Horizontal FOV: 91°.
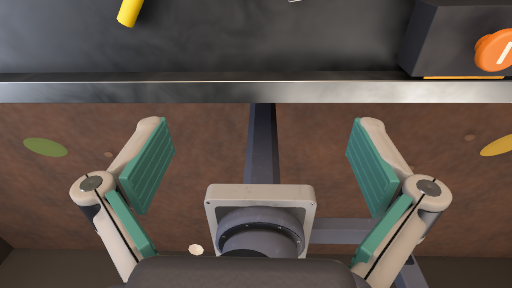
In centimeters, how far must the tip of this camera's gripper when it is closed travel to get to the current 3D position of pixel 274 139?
58.1

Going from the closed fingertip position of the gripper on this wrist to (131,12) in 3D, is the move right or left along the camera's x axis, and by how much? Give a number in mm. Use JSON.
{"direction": "left", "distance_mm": 154}

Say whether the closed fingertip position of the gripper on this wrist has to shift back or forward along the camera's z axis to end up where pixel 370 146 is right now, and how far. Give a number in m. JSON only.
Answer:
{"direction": "back", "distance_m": 0.027}

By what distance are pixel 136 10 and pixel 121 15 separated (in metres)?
0.019

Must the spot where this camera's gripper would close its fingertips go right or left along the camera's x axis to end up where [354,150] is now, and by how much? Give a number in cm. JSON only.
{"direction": "right", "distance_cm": 4.8}

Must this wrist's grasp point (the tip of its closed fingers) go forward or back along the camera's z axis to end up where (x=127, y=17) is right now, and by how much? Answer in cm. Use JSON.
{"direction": "forward", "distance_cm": 17.2}

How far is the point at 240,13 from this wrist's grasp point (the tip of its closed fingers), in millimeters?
247

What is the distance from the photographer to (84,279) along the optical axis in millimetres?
2223

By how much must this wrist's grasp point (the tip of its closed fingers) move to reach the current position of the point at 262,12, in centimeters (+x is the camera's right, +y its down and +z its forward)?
(0.7, -16.3, 18.4)

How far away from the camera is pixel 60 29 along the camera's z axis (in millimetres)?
340

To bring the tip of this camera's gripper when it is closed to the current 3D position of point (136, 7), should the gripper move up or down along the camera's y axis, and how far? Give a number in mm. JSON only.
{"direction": "up", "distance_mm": 161}

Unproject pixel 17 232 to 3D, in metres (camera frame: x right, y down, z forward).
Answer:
(-2.174, 0.807, 2.282)

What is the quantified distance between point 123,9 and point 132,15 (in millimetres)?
11

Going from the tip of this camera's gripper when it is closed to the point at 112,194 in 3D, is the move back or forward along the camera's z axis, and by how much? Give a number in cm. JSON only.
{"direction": "back", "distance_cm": 4.6}

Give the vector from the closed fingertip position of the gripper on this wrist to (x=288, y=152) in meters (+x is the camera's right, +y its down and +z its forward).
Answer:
(0.204, 0.059, 1.449)

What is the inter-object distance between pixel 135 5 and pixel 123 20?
0.98 inches

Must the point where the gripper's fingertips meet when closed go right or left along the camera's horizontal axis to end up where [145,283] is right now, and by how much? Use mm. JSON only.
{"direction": "left", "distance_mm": 16}

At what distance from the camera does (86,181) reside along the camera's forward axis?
3.67 inches

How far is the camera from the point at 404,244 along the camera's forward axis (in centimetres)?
8.0

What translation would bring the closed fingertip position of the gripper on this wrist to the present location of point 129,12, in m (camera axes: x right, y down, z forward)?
(-0.156, -0.155, 0.169)
